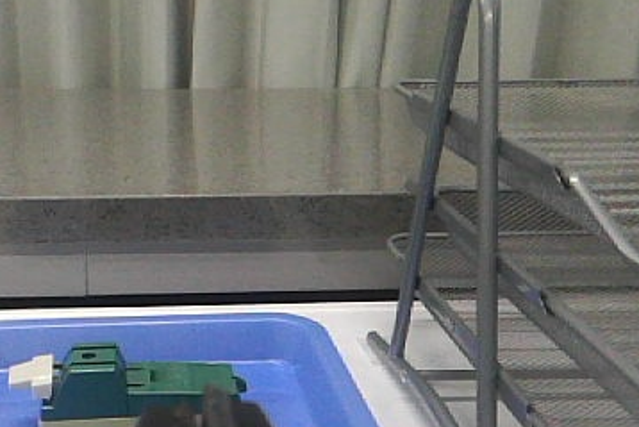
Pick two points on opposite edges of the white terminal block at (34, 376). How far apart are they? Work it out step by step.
Actual span ~ 2.7 cm
Edge pixels: (9, 376), (54, 376)
Span in pixels = 54 - 9 = 45 px
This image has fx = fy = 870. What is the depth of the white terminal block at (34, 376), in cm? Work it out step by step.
Distance = focal length * actual span / span in pixels = 870 * 2.7 / 45 = 52.2 cm
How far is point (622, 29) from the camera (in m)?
1.339
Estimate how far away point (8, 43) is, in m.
1.320
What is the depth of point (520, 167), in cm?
41.9
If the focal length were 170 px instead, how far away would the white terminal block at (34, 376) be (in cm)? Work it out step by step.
Distance = focal length * actual span / span in pixels = 170 * 2.7 / 45 = 10.2 cm
